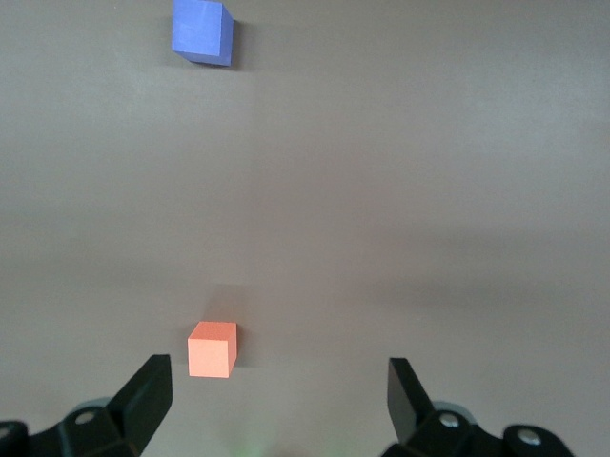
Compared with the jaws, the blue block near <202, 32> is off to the left.
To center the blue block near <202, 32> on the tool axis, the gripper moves 11.4 centimeters left and 26.6 centimeters up.
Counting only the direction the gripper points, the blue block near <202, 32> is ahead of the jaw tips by 31.6 centimeters.
